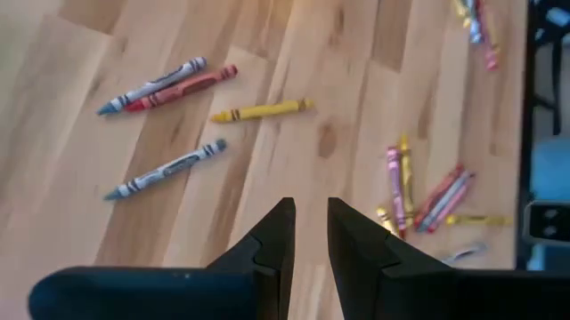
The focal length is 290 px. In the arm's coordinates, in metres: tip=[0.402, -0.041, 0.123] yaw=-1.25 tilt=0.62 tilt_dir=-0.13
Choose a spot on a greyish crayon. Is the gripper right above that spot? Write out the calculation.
Greyish crayon: pixel (215, 148)
Where the gripper would land: (250, 216)
Gap right in the image ~ -0.031 m
Gap up in the image ~ 0.055 m
Image right, in the arm's axes = (cos(yaw), sin(yaw)) = (cos(-1.25), sin(-1.25)) = (0.315, -0.949)
Image up, in the arm's axes = (-sin(yaw), cos(yaw)) = (0.949, 0.315)
Move = gap right * image right + gap up * image up = -0.031 * (0.315, -0.949) + 0.055 * (0.949, 0.315) = (0.042, 0.047) m
Target = tip + move = (0.402, -0.041) + (0.042, 0.047) = (0.444, 0.006) m
Length of the move = sqrt(0.042**2 + 0.047**2) = 0.063 m
Lined up (within 0.02 m)? 0.063 >= 0.02, so no
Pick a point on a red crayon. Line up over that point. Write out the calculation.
Red crayon: pixel (192, 84)
Where the gripper would land: (250, 216)
Gap right in the image ~ -0.051 m
Gap up in the image ~ 0.106 m
Image right, in the arm's axes = (cos(yaw), sin(yaw)) = (cos(-1.25), sin(-1.25)) = (0.315, -0.949)
Image up, in the arm's axes = (-sin(yaw), cos(yaw)) = (0.949, 0.315)
Move = gap right * image right + gap up * image up = -0.051 * (0.315, -0.949) + 0.106 * (0.949, 0.315) = (0.085, 0.082) m
Target = tip + move = (0.402, -0.041) + (0.085, 0.082) = (0.487, 0.041) m
Length of the move = sqrt(0.085**2 + 0.082**2) = 0.118 m
Lined up before the move (within 0.02 m)? 0.118 >= 0.02, so no
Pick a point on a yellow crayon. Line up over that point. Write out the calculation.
Yellow crayon: pixel (291, 106)
Where the gripper would land: (250, 216)
Gap right in the image ~ 0.033 m
Gap up in the image ~ 0.097 m
Image right, in the arm's axes = (cos(yaw), sin(yaw)) = (cos(-1.25), sin(-1.25)) = (0.315, -0.949)
Image up, in the arm's axes = (-sin(yaw), cos(yaw)) = (0.949, 0.315)
Move = gap right * image right + gap up * image up = 0.033 * (0.315, -0.949) + 0.097 * (0.949, 0.315) = (0.102, -0.001) m
Target = tip + move = (0.402, -0.041) + (0.102, -0.001) = (0.504, -0.042) m
Length of the move = sqrt(0.102**2 + (-0.001)**2) = 0.102 m
Lined up before the move (within 0.02 m)? 0.102 >= 0.02, so no
